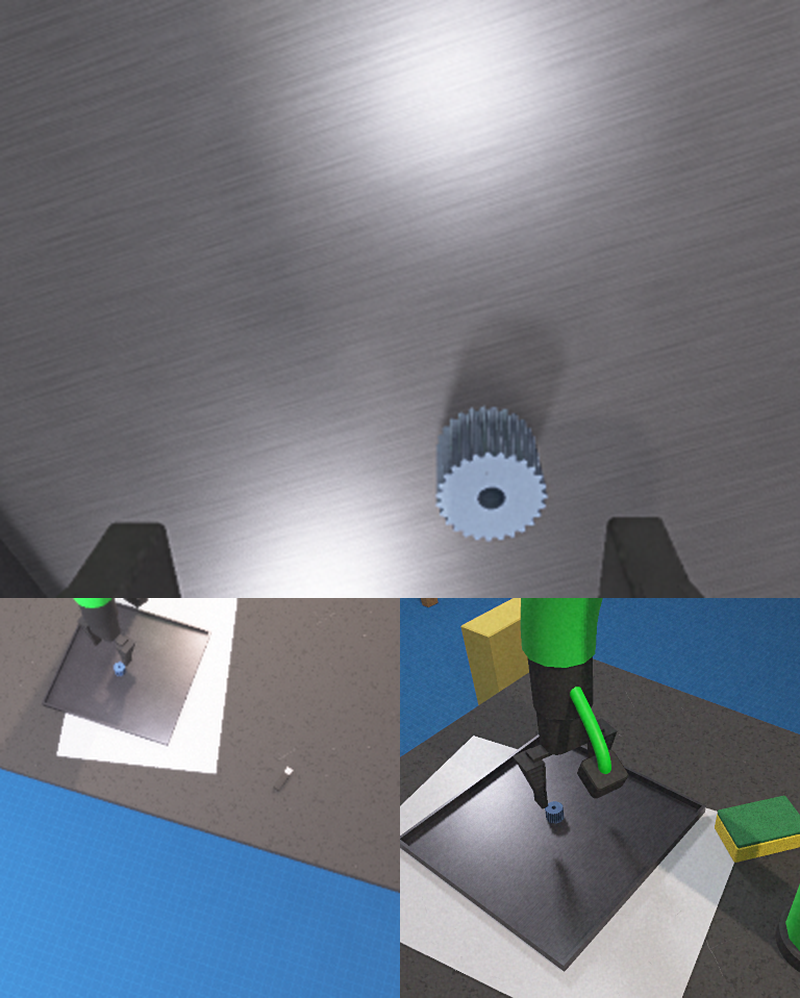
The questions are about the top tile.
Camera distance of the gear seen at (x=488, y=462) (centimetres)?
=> 13.9cm from the camera.
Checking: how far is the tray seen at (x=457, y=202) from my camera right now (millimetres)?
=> The depth is 137mm.
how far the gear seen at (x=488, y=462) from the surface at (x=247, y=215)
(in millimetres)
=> Approximately 73mm.
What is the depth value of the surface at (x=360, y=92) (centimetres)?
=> It's roughly 13.0cm from the lens.
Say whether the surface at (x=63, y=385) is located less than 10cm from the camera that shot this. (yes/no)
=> No.
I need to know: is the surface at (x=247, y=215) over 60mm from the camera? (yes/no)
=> Yes.
